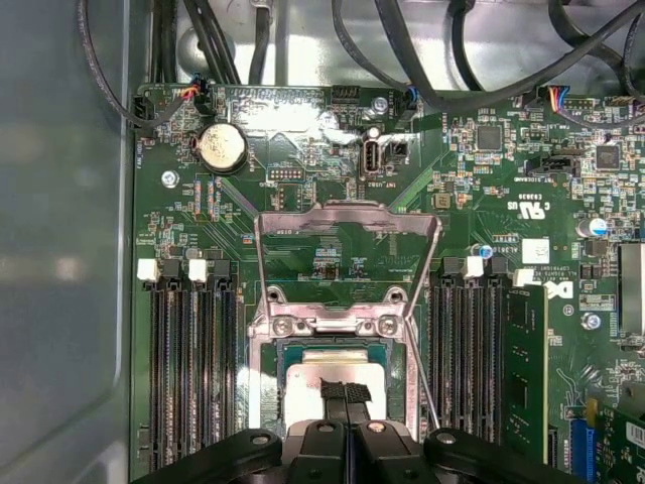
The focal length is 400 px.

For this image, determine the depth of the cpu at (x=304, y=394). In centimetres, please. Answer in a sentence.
It's roughly 16.8 cm from the lens.

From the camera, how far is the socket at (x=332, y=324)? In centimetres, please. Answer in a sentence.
I'd say 17.5 cm.

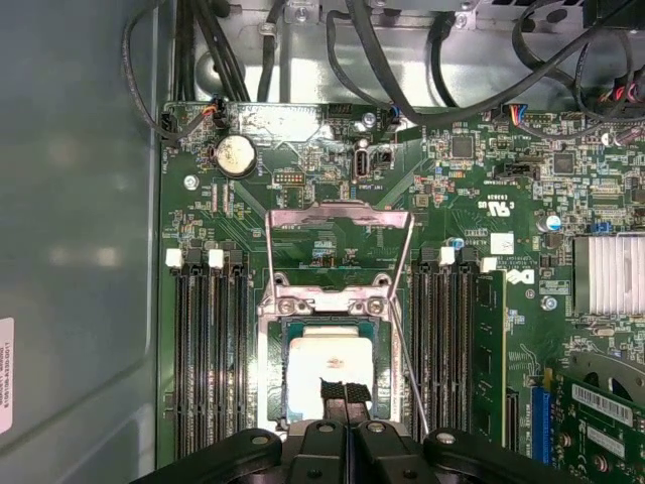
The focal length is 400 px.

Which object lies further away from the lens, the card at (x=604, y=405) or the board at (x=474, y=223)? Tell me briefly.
Looks like the board.

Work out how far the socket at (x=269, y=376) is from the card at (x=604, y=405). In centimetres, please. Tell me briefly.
About 15.4 cm.

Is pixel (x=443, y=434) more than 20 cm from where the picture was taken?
no

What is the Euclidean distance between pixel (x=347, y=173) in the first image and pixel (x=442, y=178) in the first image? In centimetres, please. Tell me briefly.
Estimated: 4.5 cm.

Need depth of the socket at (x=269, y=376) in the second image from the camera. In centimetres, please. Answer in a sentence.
It's about 21.0 cm away.

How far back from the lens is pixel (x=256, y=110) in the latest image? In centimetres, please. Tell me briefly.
Close to 21.5 cm.

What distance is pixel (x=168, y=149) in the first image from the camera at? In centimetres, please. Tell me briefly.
18.0 cm, roughly.

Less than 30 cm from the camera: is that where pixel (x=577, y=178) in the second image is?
yes

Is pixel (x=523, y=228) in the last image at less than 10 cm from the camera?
no

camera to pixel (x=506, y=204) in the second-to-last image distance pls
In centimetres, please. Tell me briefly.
Roughly 18.6 cm from the viewpoint.

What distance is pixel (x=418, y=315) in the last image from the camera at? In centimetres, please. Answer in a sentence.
Its depth is about 21.4 cm.

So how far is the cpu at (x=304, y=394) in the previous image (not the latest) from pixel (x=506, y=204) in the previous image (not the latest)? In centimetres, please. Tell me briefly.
Estimated: 12.6 cm.

